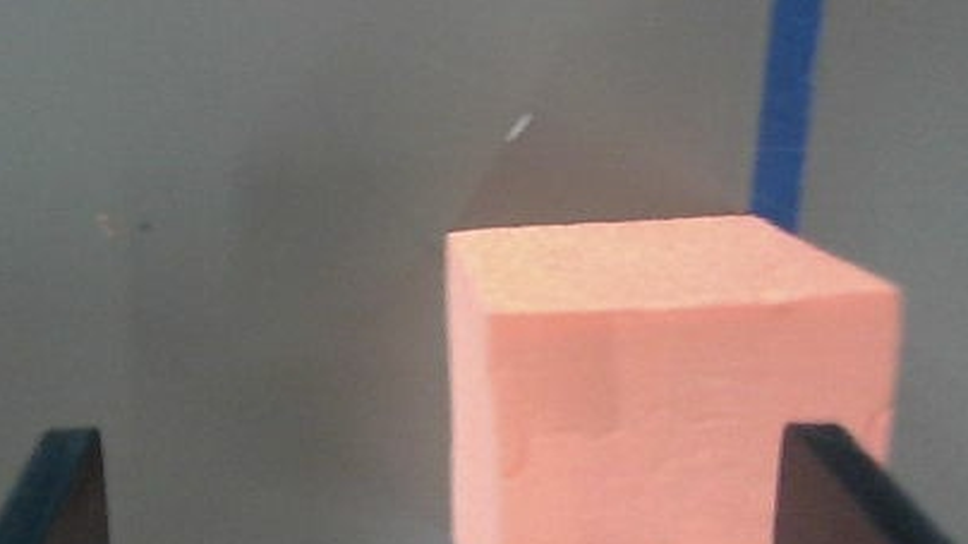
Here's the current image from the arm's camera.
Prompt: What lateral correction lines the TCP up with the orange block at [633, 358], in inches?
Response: Just about 1.1 inches right.

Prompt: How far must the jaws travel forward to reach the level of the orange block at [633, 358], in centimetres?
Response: Estimated 0.6 centimetres.

